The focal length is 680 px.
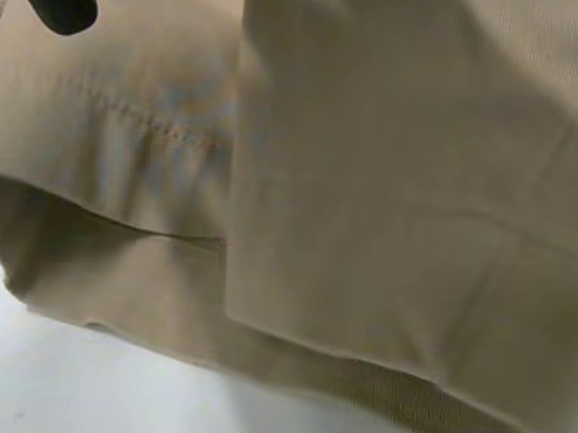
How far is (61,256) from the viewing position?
202mm

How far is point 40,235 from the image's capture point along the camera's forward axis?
202 millimetres

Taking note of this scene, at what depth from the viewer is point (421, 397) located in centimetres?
12.8

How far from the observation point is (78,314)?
7.50 inches

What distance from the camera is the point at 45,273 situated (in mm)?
202

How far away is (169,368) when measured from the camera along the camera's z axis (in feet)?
0.537

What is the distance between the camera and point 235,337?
15.8 cm
